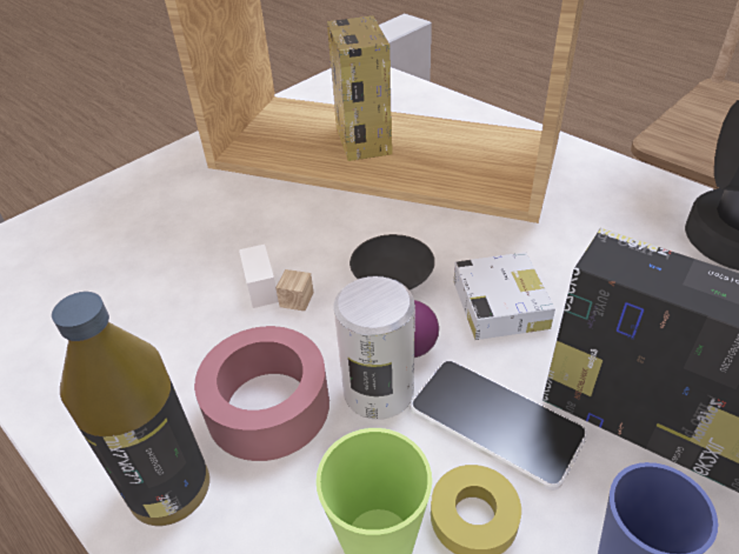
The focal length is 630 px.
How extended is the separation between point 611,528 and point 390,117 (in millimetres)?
575

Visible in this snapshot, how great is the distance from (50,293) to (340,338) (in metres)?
0.394

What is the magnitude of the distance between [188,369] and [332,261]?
0.206 metres

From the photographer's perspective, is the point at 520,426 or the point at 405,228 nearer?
the point at 520,426

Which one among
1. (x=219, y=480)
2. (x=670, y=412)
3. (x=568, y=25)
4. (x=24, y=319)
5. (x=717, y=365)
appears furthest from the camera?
(x=24, y=319)

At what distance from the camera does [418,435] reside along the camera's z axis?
1.824ft

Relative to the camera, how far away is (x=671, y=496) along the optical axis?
434mm

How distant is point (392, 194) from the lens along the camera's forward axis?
81.2 centimetres

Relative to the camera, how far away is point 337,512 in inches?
18.19

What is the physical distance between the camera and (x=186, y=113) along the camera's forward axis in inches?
97.52

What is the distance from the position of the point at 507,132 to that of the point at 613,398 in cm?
48.6

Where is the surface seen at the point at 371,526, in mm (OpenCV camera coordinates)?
(1, 196, 493)

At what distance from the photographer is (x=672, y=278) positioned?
0.453 metres

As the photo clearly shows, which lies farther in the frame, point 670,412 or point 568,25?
point 568,25

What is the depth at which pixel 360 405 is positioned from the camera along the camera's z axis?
55.7 cm

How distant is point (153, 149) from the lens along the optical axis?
89.97 inches

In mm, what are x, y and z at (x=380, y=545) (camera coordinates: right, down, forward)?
(7, 175, 410)
